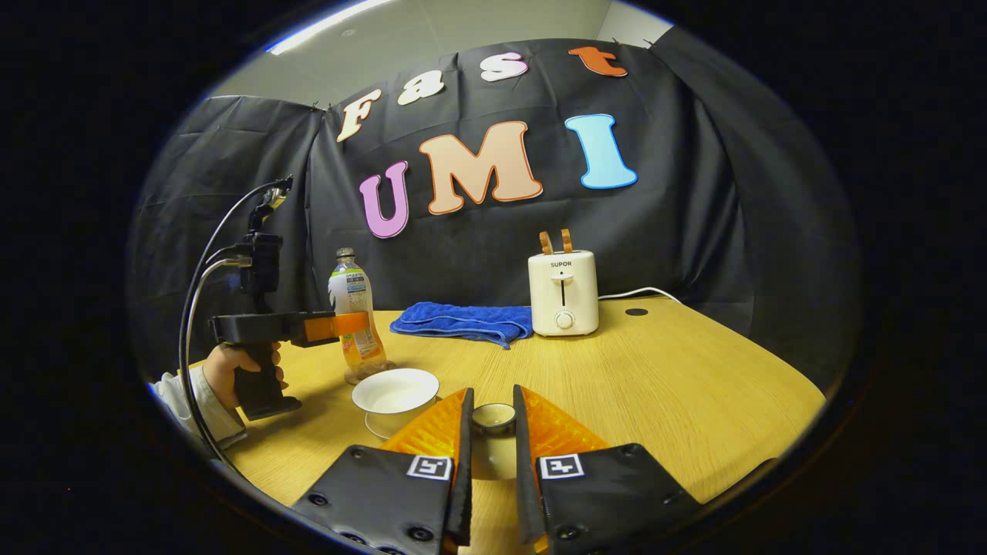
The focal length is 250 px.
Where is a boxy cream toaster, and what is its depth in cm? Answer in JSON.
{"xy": [560, 270], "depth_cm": 41.0}
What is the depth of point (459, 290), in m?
0.829
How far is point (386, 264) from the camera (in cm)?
88.3
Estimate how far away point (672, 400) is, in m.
0.183
